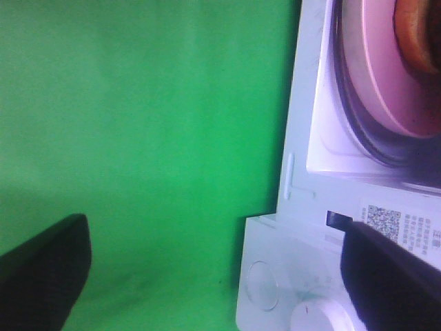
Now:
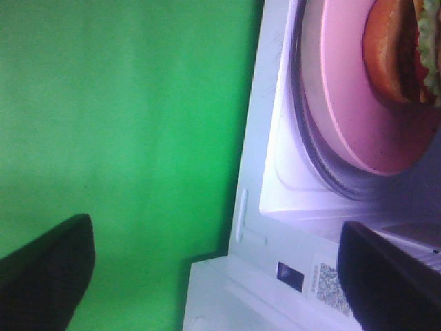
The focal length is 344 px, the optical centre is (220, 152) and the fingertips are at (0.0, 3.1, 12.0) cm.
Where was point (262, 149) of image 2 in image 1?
[308, 115]
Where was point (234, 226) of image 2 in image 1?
[282, 187]
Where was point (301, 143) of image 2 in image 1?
[341, 110]
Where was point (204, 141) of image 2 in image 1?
[253, 111]
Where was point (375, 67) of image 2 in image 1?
[407, 40]
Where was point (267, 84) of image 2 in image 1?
[311, 56]
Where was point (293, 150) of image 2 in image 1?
[335, 118]
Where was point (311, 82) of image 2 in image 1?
[353, 50]
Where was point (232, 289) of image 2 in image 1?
[287, 232]
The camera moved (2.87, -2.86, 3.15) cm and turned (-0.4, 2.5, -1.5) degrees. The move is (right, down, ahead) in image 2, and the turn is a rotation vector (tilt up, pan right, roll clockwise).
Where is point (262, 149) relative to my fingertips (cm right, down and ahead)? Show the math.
Same point in image 1: (308, 115)
Lens distortion: small
Corrected for the turn = (308, 115) rotated by (0.4, -2.5, 1.5) degrees = (293, 115)
Disparity in y = 115 - 149 = -34 px
Pixels from centre = 115 - 152 = -37 px
Depth = (focal length · move down - pixels from centre · move ahead) / disparity = (344 · (-2.86) - (-37) · 3.15) / (-34) = (-983.84 - (-116.55)) / (-34) = -867.29 / (-34) = 25.5 cm
Right of the camera = (x - centre x) · depth / focal length = (262 - 220) · 25.5 / 344 = 3.1 cm
Down from the camera = (y - centre y) · depth / focal length = (149 - 152) · 25.5 / 344 = -0.2 cm
Offset = (right, down, depth) - fingertips = (3.1, -0.2, 25.5) - (0.0, 3.1, 12.0) = (3.1, -3.3, 13.5) cm
Would the fingertips close on that exact spot? no
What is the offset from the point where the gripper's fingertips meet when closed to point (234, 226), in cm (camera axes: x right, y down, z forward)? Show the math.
Same point in image 1: (282, 187)
Lens distortion: small
Corrected for the turn = (282, 187) rotated by (0.4, -2.5, 1.5) degrees = (266, 186)
Disparity in y = 186 - 226 = -40 px
Pixels from centre = 186 - 152 = 34 px
Depth = (focal length · move down - pixels from centre · move ahead) / disparity = (344 · (-2.86) - 34 · 3.15) / (-40) = (-983.84 - 107.1) / (-40) = -1090.94 / (-40) = 27.3 cm
Right of the camera = (x - centre x) · depth / focal length = (234 - 220) · 27.3 / 344 = 1.1 cm
Down from the camera = (y - centre y) · depth / focal length = (226 - 152) · 27.3 / 344 = 5.9 cm
Offset = (right, down, depth) - fingertips = (1.1, 5.9, 27.3) - (0.0, 3.1, 12.0) = (1.1, 2.8, 15.3) cm
Would the fingertips close on that exact spot? no
